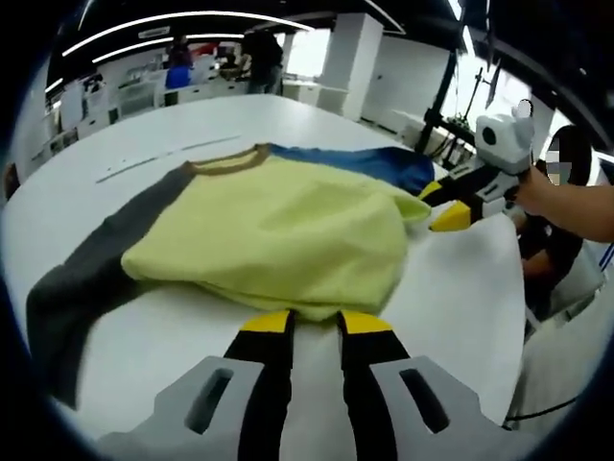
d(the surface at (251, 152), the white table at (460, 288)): 34 centimeters
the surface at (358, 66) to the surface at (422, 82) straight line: 144 centimeters
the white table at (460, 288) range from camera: 17 centimeters
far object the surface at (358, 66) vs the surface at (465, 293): The surface at (358, 66)
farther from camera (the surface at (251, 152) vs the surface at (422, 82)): The surface at (422, 82)
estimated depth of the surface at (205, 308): 12 centimeters
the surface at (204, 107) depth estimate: 54 centimeters
